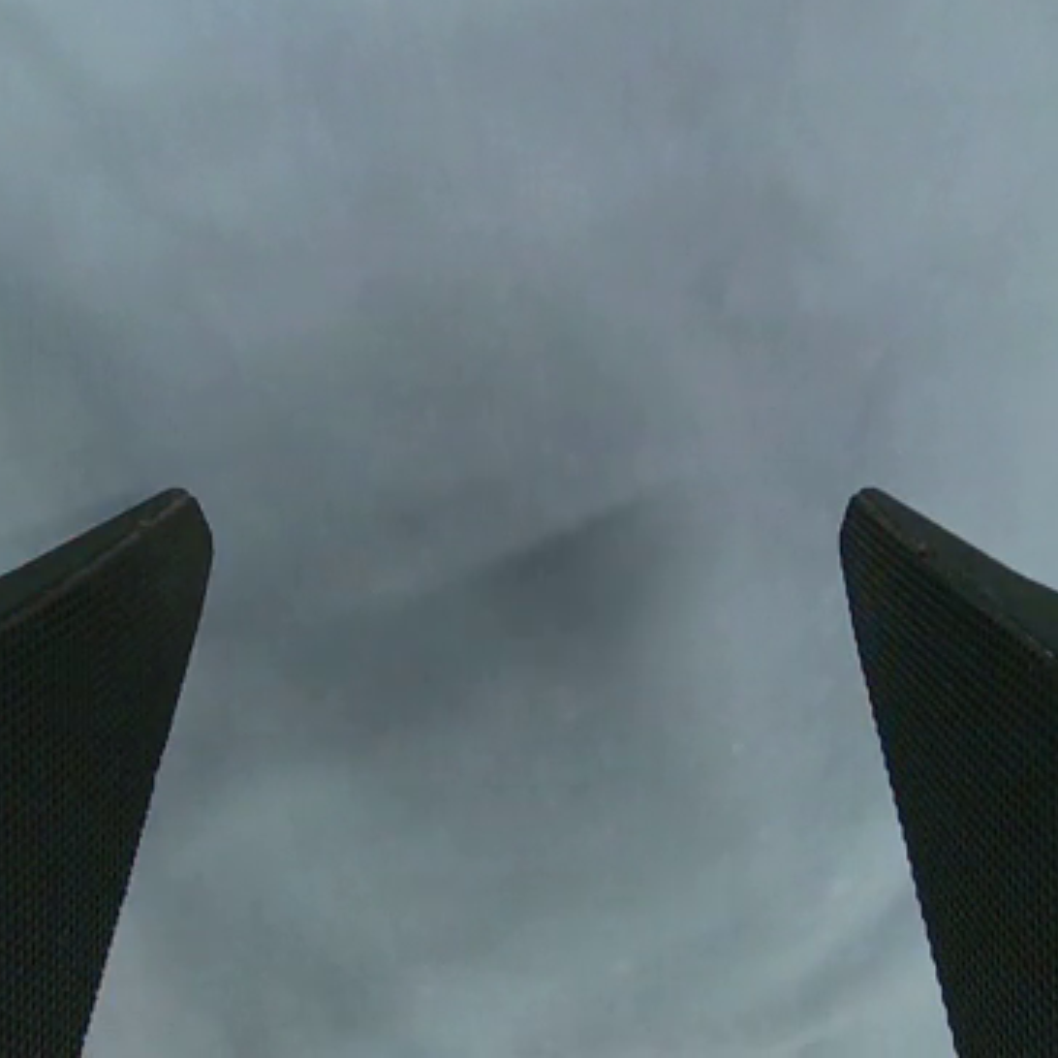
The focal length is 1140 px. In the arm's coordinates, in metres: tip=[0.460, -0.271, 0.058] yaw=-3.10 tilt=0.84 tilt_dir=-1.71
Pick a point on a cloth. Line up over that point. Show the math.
Cloth: at (521, 129)
Going straight down, the gripper lands at: (488, 485)
Error right in the picture ≈ 0.005 m
Error up in the picture ≈ 0.054 m
Picture right, in the arm's axes = (cos(yaw), sin(yaw)) = (cos(-3.10), sin(-3.10)) = (-0.999, -0.042)
Picture up, in the arm's axes = (-sin(yaw), cos(yaw)) = (0.042, -0.999)
Move = error right × picture right + error up × picture up = 0.005 × (-0.999, -0.042) + 0.054 × (0.042, -0.999) = (-0.003, -0.054) m
New position = tip + move = (0.460, -0.271) + (-0.003, -0.054) = (0.457, -0.325) m
Length of the move = √((-0.003)² + (-0.054)²) = 0.054 m
Lined up to begin with (within 0.02 m)? 0.054 ≥ 0.02, so no
